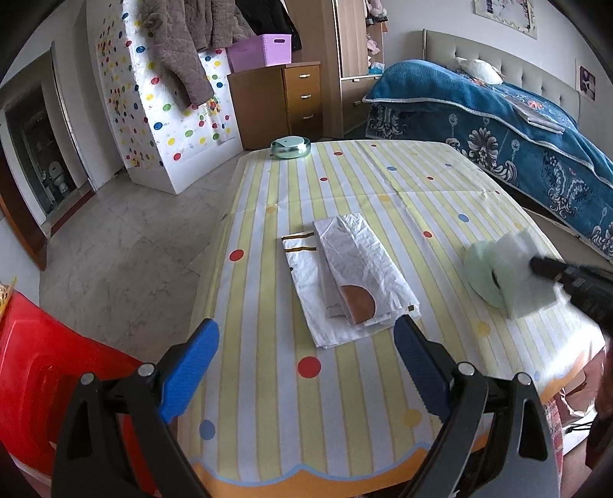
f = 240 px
Depth-wise, of the spot at (111, 287) and the spot at (284, 363), the nearer is the spot at (284, 363).
Seen from the camera, the spot at (231, 362) lies at a depth of 5.4 inches.
Measured in 3D, the distance from the spot at (231, 362) to the spot at (111, 287) is 37.7 inches.
